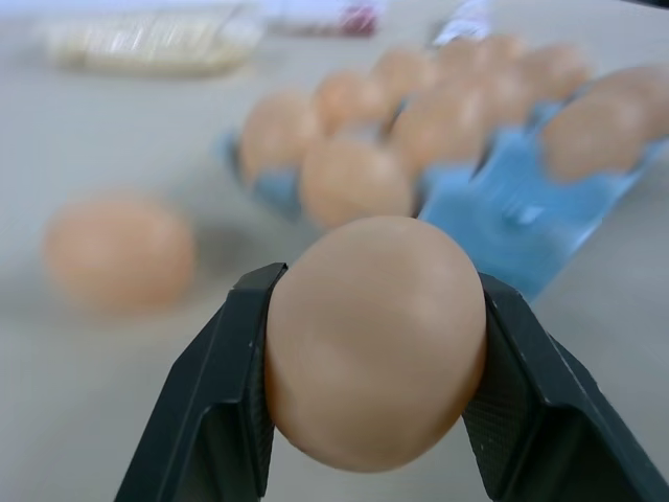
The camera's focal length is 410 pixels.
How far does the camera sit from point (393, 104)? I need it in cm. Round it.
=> Around 21 cm.
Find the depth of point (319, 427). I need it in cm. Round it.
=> Around 7 cm.
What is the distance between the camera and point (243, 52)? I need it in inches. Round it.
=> Around 13 in.
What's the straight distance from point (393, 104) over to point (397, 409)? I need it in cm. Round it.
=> Around 17 cm.
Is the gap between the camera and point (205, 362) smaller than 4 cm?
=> No.
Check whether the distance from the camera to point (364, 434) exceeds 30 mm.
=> Yes.
